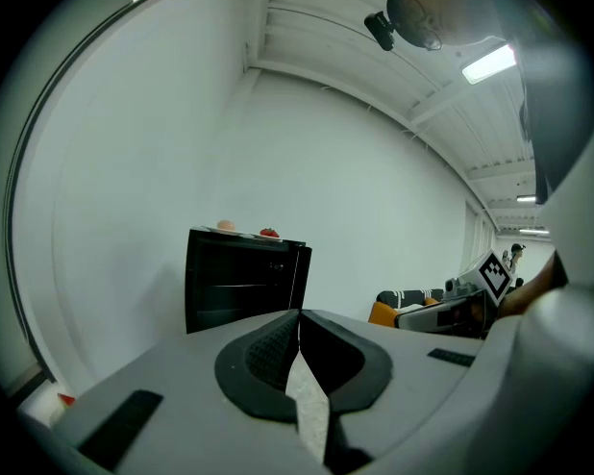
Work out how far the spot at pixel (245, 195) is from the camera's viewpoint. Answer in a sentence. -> The spot at pixel (245, 195) lies at roughly 107.7 cm from the camera.
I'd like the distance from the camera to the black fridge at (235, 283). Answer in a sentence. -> By my estimate, the black fridge at (235, 283) is 48.7 cm from the camera.
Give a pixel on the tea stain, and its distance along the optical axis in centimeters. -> I can't tell, because I don't see any tea stain.
